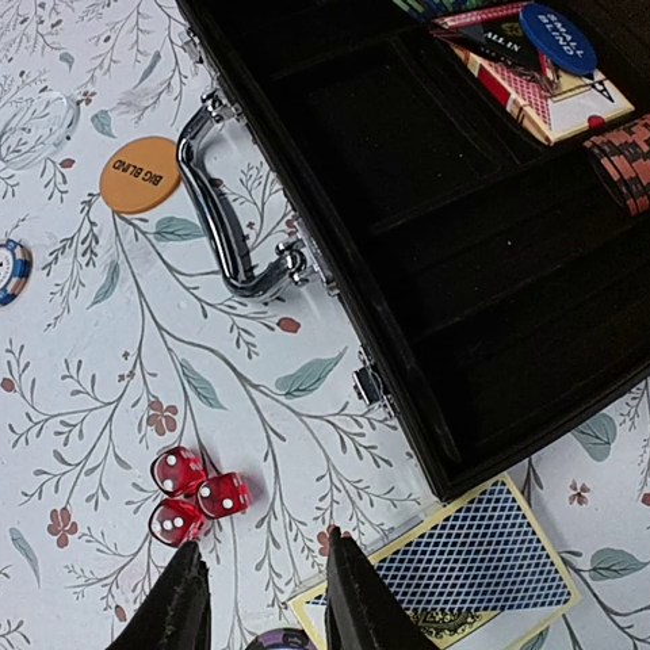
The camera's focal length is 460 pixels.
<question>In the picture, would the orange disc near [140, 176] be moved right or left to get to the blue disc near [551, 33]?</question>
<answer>right</answer>
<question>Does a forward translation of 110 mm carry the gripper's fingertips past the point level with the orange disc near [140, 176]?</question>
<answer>nope</answer>
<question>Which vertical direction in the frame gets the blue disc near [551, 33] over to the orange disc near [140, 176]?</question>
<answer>down</answer>
